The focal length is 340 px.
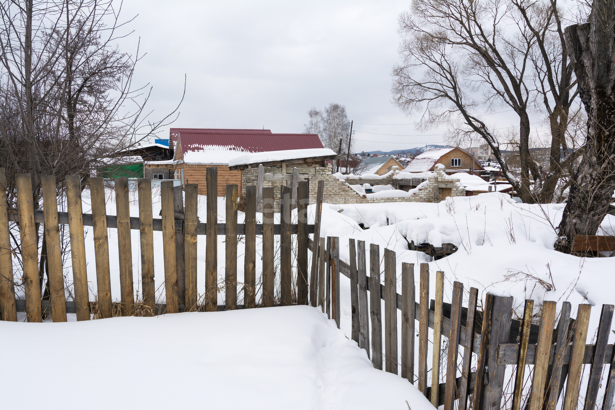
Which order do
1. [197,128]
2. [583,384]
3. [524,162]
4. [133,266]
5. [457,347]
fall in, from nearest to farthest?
[457,347], [583,384], [133,266], [524,162], [197,128]

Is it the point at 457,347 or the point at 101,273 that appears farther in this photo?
the point at 101,273

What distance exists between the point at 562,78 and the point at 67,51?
51.1 feet

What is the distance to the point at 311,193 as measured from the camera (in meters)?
16.1

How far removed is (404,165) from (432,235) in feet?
195

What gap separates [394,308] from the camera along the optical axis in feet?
8.03

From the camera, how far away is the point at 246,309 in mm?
3328

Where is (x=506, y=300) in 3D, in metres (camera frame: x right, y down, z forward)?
(0.95, 0.46, 1.65)

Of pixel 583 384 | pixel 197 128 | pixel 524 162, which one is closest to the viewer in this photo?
pixel 583 384

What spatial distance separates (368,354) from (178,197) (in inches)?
83.9

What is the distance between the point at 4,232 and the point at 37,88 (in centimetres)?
141

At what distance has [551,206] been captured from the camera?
22.1ft

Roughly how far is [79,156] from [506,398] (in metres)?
4.22

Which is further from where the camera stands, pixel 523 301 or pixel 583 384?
pixel 523 301

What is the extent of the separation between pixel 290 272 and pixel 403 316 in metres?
1.42

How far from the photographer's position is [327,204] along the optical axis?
1071 centimetres

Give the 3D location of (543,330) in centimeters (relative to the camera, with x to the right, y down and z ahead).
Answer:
(115, 61, 168)

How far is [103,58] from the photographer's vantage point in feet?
12.6

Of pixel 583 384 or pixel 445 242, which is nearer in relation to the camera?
pixel 583 384

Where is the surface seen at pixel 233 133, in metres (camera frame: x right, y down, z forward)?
(-5.29, -5.10, 24.56)

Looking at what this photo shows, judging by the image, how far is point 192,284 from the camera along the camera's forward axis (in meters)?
3.26

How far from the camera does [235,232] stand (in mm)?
3242

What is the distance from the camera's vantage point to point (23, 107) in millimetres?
3180
